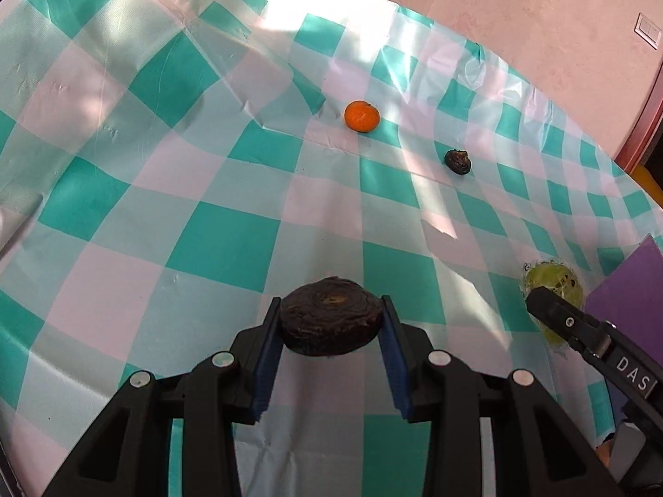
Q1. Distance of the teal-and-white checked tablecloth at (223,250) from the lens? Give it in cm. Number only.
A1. 15.4

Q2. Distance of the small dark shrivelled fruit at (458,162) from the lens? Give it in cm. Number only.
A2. 32.0

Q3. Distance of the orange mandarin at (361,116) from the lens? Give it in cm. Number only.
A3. 30.1

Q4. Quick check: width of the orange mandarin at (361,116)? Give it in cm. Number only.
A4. 4.3

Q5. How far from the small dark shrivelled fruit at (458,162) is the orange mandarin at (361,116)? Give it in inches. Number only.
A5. 5.1

